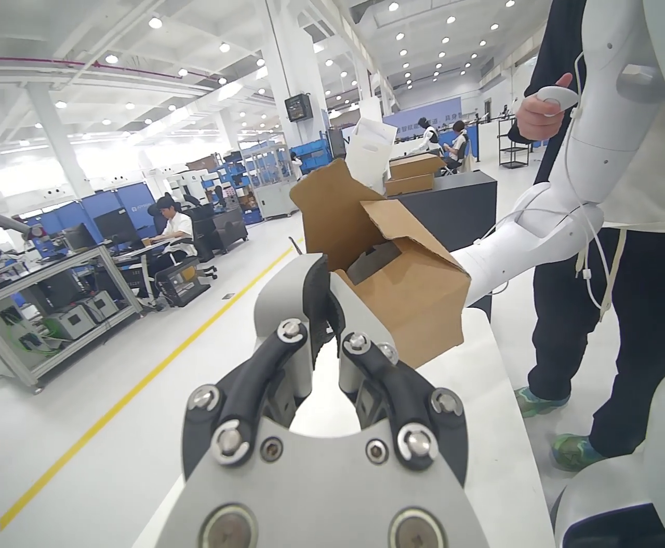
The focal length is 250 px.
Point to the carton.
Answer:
(410, 291)

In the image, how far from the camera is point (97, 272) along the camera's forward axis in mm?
2898

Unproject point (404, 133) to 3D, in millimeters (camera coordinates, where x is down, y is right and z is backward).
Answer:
(-3686, 2040, -6231)

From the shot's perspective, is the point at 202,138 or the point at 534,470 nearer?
the point at 534,470

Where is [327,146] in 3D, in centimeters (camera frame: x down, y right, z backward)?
(-370.5, 8.6, -694.0)

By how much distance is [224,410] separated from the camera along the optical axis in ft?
0.22

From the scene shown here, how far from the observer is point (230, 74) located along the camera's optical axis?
273.01 inches

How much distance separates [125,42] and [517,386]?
9.52 meters

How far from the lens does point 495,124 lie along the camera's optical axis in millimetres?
5365

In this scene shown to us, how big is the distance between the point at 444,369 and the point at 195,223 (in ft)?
14.43

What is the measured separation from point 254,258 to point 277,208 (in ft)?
9.46

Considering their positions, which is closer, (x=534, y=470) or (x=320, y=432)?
(x=534, y=470)

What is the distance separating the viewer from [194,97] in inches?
271.63

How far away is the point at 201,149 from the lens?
690.7 cm

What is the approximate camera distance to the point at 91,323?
2358 mm

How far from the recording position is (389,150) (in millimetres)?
1148

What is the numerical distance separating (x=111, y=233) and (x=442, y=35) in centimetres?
827.0

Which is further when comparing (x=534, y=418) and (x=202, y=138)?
(x=202, y=138)
